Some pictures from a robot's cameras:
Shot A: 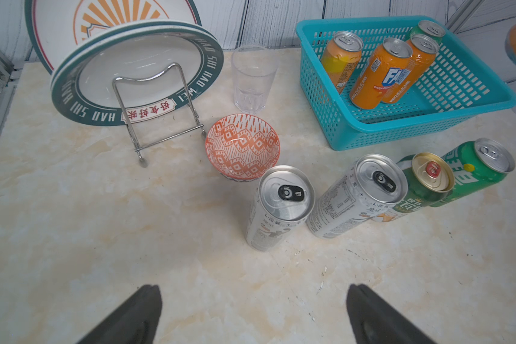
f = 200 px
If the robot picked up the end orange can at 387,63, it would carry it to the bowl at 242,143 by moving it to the left in the frame.
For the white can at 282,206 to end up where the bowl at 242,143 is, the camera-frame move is 2 inches left, 3 inches up and 7 inches forward.
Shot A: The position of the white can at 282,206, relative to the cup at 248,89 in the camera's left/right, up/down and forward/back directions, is 1 inch right, 7 inches down and 7 inches back.
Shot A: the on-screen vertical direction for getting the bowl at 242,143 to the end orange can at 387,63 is up
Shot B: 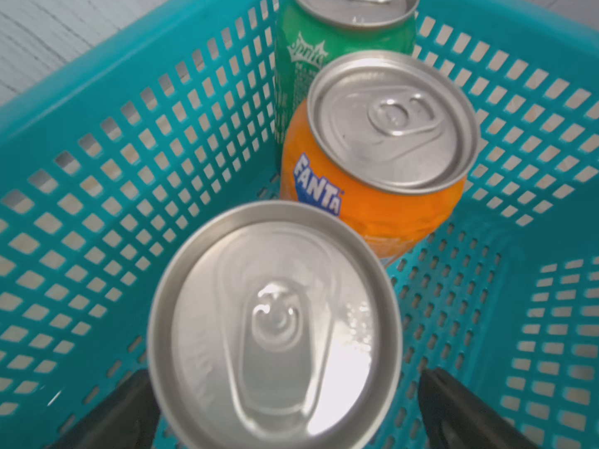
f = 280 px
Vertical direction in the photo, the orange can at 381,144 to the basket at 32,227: down.
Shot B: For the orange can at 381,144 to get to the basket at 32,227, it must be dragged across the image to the left.
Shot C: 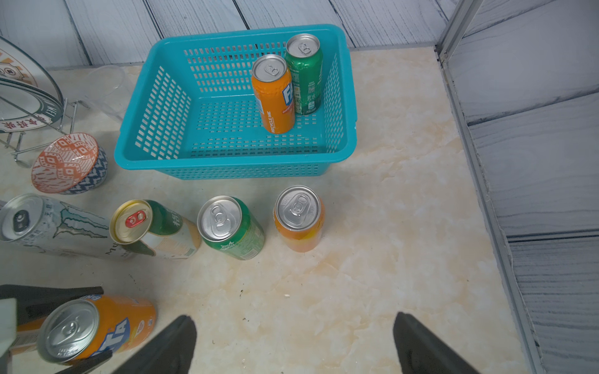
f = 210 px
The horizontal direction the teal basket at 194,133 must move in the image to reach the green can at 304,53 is right.
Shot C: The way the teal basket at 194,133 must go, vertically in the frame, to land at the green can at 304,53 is up.
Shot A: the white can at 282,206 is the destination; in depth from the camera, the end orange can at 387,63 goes closer
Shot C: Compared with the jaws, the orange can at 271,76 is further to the left in the image.
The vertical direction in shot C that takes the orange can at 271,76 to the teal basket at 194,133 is down.
